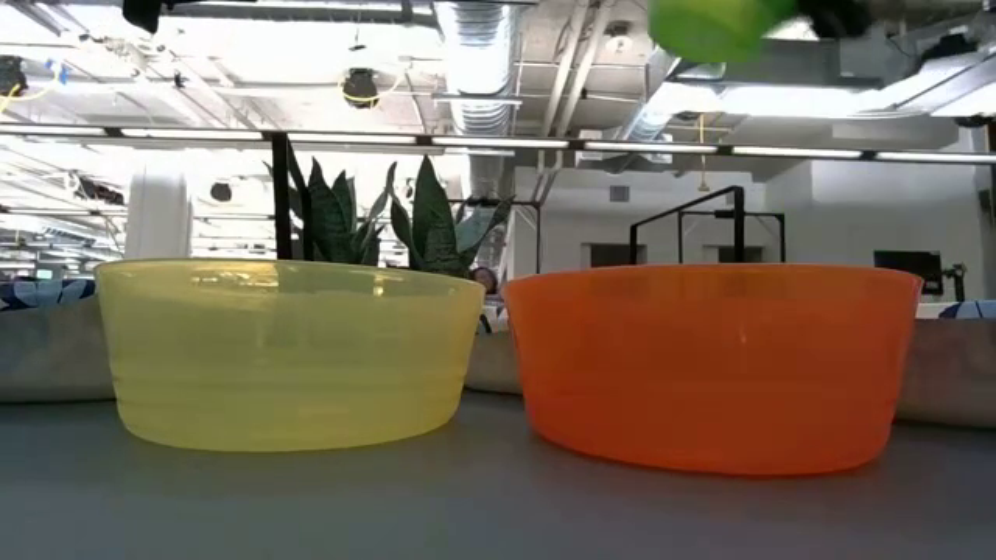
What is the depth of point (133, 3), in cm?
45.3
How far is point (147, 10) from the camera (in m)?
0.458
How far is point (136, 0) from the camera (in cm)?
45.0
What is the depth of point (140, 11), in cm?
45.7
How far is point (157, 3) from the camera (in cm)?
45.7
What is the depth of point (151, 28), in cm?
47.1
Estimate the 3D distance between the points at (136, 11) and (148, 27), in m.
0.015
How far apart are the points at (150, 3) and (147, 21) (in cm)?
1.7
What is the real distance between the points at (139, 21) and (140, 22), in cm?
0.2
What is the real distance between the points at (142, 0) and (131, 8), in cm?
1.5
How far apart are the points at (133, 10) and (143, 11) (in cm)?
0.9
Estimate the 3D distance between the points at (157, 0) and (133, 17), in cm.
2.9
